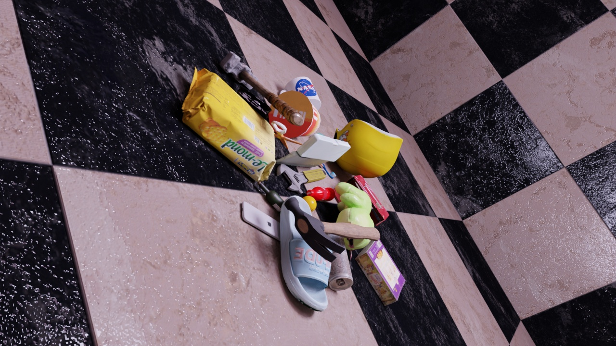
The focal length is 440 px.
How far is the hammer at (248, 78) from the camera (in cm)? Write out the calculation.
Edges: (224, 57), (299, 125)
Actual size parallel to the image plane ≈ 24.1 cm
Size in pixels = √((299 - 224)² + (125 - 57)²) = 101 px
Depth = focal length × actual size / size in pixels = 440 × 24.1 / 101 = 105.0 cm
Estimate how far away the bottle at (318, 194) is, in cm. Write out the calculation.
Edges: (305, 193), (335, 193)
Actual size parallel to the image plane ≈ 7.6 cm
Size in pixels = 335 - 305 = 30 px
Depth = focal length × actual size / size in pixels = 440 × 7.6 / 30 = 111.5 cm
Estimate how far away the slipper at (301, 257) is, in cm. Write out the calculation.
Edges: (282, 205), (323, 310)
Actual size parallel to the image plane ≈ 22.4 cm
Size in pixels = √((323 - 282)² + (310 - 205)²) = 113 px
Depth = focal length × actual size / size in pixels = 440 × 22.4 / 113 = 87.2 cm
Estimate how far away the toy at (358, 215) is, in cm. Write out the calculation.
Edges: (347, 182), (355, 249)
Actual size parallel to the image plane ≈ 17.5 cm
Size in pixels = √((355 - 347)² + (249 - 182)²) = 67 px
Depth = focal length × actual size / size in pixels = 440 × 17.5 / 67 = 114.9 cm
